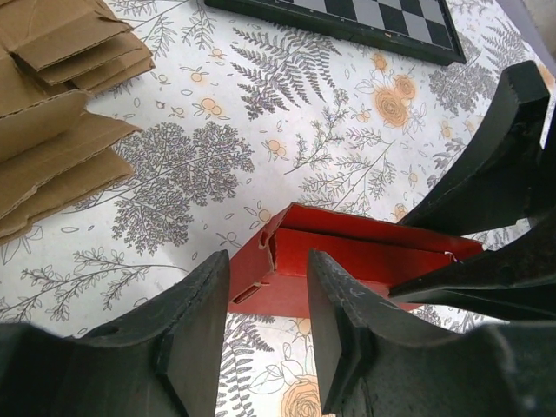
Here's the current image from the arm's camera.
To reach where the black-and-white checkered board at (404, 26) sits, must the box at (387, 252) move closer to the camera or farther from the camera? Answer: farther
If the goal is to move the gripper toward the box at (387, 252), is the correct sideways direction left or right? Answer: right
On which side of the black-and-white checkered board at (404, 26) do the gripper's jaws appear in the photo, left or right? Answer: left
